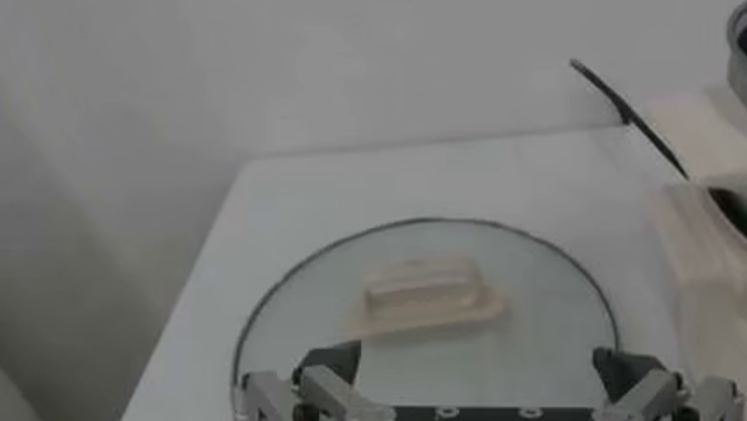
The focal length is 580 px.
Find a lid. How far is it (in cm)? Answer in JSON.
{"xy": [483, 358], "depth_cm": 40.6}
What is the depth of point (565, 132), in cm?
66.5
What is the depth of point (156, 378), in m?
0.420
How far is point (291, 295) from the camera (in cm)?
47.2
